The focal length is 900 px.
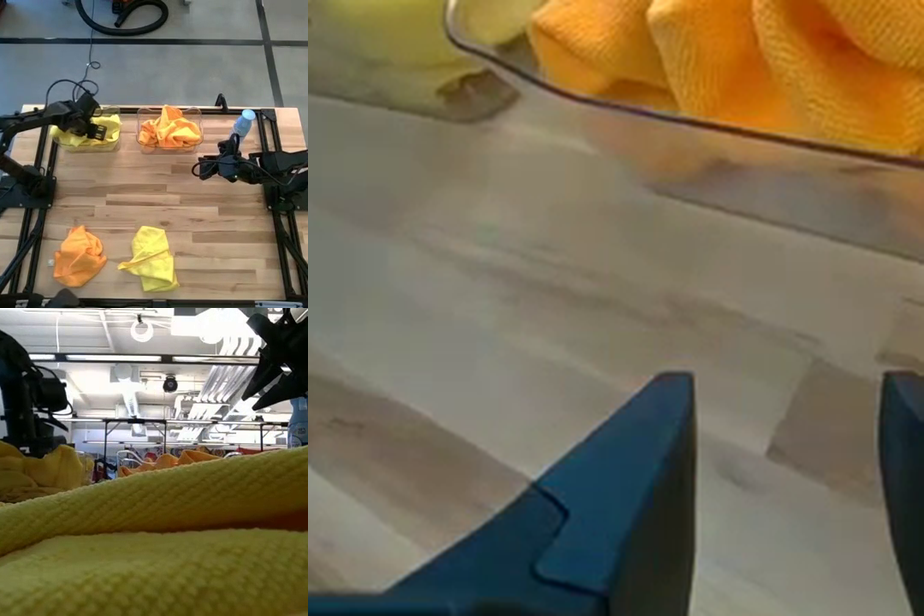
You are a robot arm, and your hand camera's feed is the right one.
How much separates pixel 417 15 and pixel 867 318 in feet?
0.795

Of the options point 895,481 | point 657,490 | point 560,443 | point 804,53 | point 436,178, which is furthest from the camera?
point 436,178

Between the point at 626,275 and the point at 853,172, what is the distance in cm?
13.3

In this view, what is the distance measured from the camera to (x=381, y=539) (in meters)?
0.380

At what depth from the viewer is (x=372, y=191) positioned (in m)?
0.486

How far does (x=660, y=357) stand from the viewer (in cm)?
34.4

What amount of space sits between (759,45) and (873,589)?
16.4 cm

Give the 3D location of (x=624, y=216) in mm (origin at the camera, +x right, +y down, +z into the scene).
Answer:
(5, -39, 384)

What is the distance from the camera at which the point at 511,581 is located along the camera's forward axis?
6.2cm

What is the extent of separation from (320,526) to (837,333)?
237 millimetres

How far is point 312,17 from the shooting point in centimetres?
40.9

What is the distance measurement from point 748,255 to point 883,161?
0.116 m

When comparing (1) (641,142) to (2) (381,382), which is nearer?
(1) (641,142)

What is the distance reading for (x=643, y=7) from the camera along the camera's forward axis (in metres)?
0.329

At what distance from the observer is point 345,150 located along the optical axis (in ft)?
1.696

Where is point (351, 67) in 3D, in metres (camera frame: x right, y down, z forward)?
(-0.137, -0.126, 0.478)

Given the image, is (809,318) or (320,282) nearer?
(809,318)

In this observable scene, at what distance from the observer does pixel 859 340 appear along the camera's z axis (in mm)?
302

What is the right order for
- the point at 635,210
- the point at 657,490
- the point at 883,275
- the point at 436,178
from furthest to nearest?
1. the point at 436,178
2. the point at 635,210
3. the point at 883,275
4. the point at 657,490

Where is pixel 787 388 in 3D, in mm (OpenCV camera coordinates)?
(60, 28, 310)

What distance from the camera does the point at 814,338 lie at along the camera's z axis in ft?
1.023

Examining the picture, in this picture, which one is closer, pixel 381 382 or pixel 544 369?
pixel 544 369

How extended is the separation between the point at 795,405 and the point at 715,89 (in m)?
0.110
